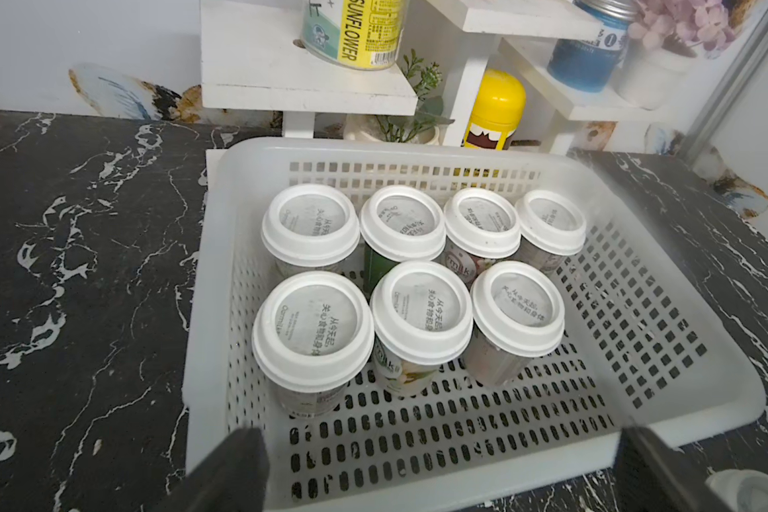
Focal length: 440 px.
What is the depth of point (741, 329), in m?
0.50
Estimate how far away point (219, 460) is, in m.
0.08
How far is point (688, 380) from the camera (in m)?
0.33
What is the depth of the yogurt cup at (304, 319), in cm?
25.0
